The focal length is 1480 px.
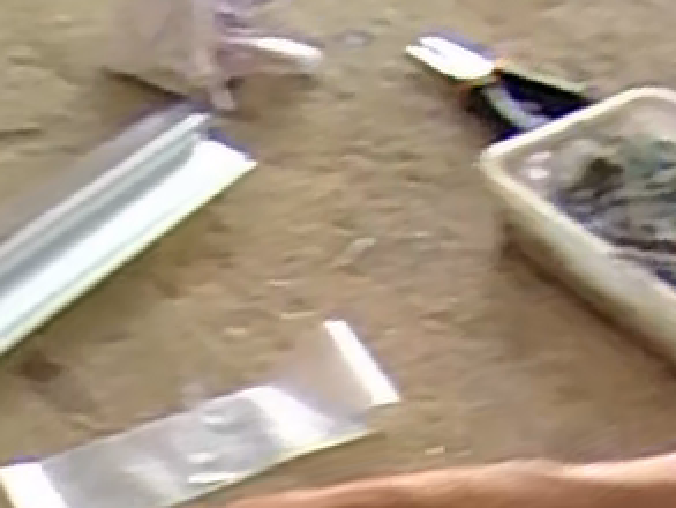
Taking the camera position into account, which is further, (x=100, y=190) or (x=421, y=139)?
(x=421, y=139)

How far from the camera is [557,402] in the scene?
0.806m

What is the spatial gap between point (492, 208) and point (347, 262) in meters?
0.117

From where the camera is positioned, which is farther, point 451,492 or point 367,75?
point 367,75

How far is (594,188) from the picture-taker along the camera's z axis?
3.022ft

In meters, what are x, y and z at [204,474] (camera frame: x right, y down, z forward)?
(-0.065, 0.108, 0.724)

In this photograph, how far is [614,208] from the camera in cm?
91.6

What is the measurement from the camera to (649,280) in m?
0.832

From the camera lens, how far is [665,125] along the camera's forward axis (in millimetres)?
971

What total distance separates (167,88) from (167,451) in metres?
0.316

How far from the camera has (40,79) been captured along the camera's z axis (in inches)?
38.84

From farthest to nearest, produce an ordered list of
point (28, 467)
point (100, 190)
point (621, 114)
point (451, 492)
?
point (621, 114) > point (100, 190) > point (28, 467) > point (451, 492)

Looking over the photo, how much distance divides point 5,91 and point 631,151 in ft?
1.334

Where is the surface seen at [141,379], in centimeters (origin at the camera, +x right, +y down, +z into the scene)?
(-10.3, 6.6, 77.2)

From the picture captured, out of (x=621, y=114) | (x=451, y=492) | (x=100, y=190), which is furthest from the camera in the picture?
(x=621, y=114)

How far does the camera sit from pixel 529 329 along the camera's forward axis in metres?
0.848

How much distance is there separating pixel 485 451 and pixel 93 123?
345mm

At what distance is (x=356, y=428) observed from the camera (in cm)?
75.3

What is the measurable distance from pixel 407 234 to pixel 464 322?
0.282ft

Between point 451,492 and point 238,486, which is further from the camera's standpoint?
point 238,486

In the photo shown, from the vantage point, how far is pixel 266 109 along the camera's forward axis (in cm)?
100.3

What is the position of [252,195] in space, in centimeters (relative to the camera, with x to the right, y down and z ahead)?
(-5.3, -3.6, 91.0)

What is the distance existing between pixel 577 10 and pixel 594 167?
0.280 meters
